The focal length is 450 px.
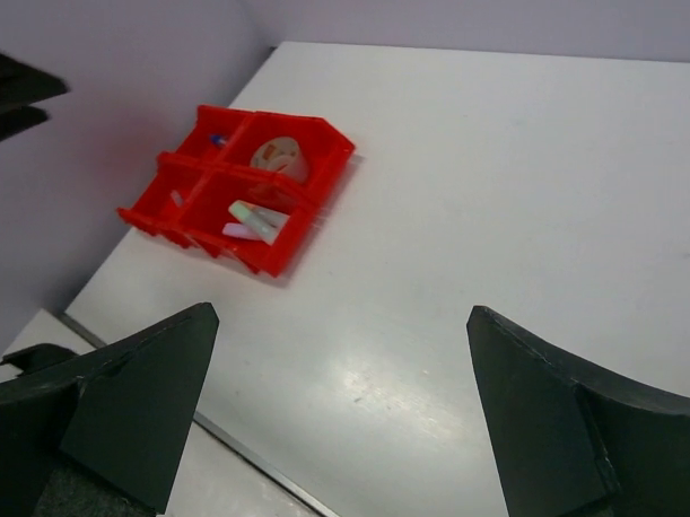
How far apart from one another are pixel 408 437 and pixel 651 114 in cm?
50.6

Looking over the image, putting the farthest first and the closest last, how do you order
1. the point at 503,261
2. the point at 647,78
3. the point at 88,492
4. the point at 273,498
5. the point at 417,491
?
the point at 647,78
the point at 503,261
the point at 273,498
the point at 417,491
the point at 88,492

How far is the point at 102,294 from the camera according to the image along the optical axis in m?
0.750

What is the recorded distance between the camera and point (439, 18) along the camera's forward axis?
721 millimetres

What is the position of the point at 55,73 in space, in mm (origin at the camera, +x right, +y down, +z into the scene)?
(-451, -288, 696)

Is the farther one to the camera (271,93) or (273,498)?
(271,93)

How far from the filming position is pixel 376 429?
479 millimetres

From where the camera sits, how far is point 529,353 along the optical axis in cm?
9.7

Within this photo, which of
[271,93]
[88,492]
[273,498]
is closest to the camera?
[88,492]

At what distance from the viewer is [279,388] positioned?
54.5 cm

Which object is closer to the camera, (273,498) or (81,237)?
(273,498)

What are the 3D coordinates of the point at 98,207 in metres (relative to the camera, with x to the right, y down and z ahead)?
(-0.444, -0.093, 0.806)

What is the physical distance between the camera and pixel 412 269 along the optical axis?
0.564 metres

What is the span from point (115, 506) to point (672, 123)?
0.677 metres

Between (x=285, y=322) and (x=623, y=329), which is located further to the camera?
(x=285, y=322)

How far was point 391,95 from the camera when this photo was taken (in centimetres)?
75.1

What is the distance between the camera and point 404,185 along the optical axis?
639 millimetres

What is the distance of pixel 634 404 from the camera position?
0.220 ft

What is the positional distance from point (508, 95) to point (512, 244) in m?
0.264

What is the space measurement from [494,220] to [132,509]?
52.7 cm

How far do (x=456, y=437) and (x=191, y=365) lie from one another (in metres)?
0.383

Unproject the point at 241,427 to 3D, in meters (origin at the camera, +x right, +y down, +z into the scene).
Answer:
(-0.126, 0.204, 0.537)

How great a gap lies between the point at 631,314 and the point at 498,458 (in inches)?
16.32
